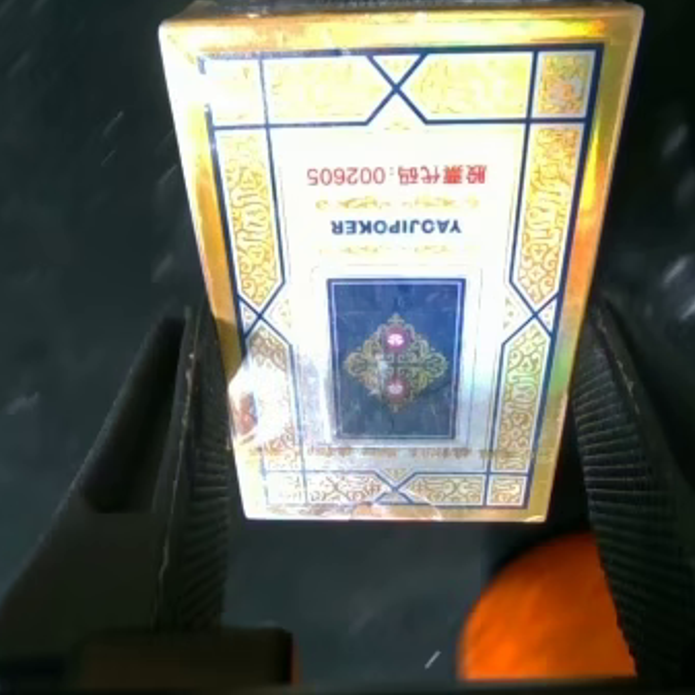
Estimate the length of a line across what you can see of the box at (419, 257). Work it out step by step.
Actual span ≈ 6.1 cm
Edge pixels: (201, 257), (594, 257)
Span in the image = 594 − 201 = 393 px
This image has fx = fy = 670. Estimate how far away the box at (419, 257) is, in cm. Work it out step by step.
Distance = focal length × actual span / span in the image = 670 × 6.1 / 393 = 10.4 cm
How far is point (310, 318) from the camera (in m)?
0.110
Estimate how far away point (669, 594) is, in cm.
8.0
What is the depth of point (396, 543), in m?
0.176
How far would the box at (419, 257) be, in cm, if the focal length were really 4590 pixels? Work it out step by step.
Distance = focal length × actual span / span in the image = 4590 × 6.1 / 393 = 71.2 cm
